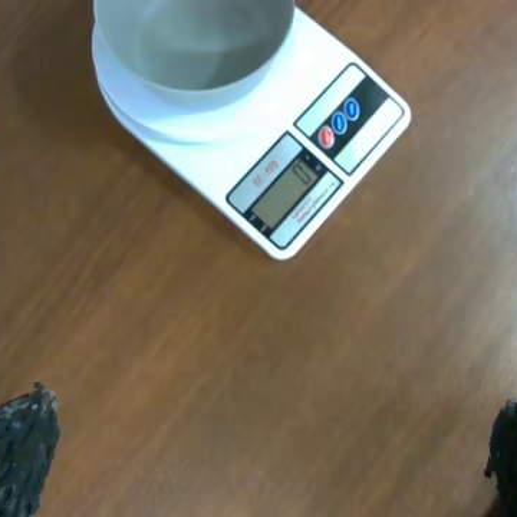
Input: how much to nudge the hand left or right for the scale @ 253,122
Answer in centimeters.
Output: It comes to 2.0 cm left.
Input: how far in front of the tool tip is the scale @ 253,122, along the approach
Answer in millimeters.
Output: About 263 mm, forward only.
